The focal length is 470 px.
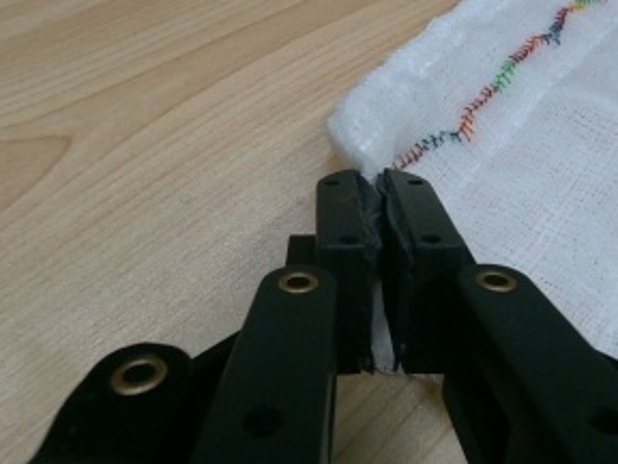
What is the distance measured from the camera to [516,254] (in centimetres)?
11.7

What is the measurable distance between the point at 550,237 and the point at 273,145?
3.07 inches

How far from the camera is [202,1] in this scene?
0.15m

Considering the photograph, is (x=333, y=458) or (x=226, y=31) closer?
(x=333, y=458)

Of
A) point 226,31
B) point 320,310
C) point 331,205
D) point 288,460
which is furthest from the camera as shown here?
point 226,31

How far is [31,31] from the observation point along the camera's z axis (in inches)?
5.50

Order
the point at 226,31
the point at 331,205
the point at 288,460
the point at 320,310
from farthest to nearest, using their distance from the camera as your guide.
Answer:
the point at 226,31
the point at 331,205
the point at 320,310
the point at 288,460

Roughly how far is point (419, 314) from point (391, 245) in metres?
0.01

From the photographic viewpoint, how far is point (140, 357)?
66 millimetres

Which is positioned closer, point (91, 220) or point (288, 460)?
point (288, 460)

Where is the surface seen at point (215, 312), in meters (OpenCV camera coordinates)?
(-0.020, 0.018, 0.105)

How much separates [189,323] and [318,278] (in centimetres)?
4.1

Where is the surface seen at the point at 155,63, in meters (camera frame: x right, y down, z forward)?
(-0.044, -0.049, 0.137)

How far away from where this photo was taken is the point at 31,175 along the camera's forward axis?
0.12 metres

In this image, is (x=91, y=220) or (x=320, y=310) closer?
(x=320, y=310)

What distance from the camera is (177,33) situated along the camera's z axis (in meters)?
0.14

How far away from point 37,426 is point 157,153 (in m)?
0.07

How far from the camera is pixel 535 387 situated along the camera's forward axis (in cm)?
5.2

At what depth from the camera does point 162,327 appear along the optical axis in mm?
103

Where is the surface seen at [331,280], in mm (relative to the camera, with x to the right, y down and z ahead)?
(4, 8, 75)

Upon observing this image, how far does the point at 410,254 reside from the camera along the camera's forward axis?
0.260 ft

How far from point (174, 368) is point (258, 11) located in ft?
0.41
